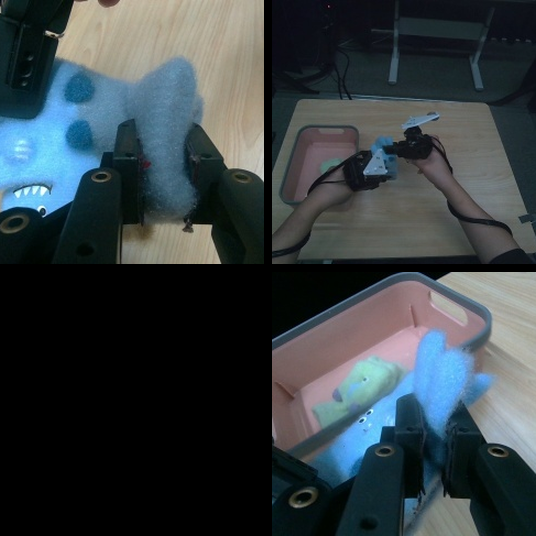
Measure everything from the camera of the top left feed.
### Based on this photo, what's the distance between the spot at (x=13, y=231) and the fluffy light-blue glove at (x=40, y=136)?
2.6 inches

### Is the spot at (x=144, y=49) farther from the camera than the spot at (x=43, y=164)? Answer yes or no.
yes

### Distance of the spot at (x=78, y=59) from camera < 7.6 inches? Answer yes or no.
no

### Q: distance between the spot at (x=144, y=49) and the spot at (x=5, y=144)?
9.2 inches

